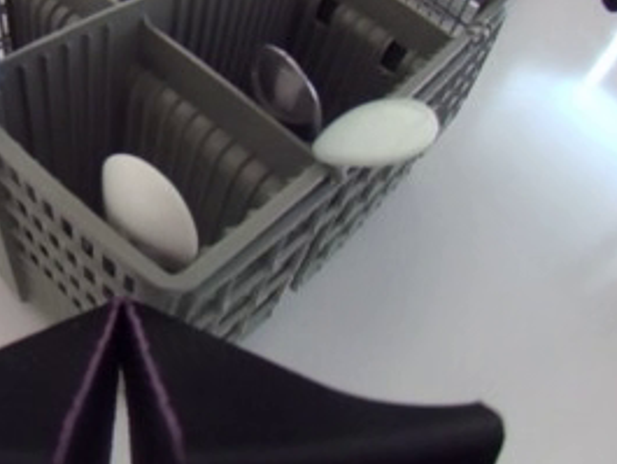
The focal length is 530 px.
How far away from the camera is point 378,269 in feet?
0.863

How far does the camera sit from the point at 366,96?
22.5 centimetres

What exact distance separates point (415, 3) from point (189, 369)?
0.767 feet

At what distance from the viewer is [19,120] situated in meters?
0.123

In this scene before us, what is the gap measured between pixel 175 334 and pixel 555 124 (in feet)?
1.329

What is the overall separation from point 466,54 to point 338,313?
0.124 m

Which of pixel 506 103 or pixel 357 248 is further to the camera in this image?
pixel 506 103

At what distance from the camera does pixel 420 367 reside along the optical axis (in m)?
0.242

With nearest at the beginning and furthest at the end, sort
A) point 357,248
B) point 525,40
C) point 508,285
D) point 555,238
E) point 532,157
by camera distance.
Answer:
point 357,248 < point 508,285 < point 555,238 < point 532,157 < point 525,40

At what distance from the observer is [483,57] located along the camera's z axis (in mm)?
233

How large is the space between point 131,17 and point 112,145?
1.81 inches

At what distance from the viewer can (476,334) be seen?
263 millimetres

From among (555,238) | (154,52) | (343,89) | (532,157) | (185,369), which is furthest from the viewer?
(532,157)

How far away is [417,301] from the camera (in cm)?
26.1

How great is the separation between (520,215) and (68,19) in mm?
282

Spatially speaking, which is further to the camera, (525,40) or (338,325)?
(525,40)

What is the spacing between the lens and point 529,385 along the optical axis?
259mm

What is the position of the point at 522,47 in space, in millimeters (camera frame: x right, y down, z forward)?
(216, -162, 457)

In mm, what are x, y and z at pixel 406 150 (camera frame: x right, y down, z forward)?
(25, -19, 128)

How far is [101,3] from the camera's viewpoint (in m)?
0.152

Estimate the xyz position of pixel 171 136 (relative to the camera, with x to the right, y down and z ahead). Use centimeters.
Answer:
(-4.1, -2.9, 15.5)

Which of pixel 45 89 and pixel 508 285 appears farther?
pixel 508 285

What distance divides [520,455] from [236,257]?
21.0cm
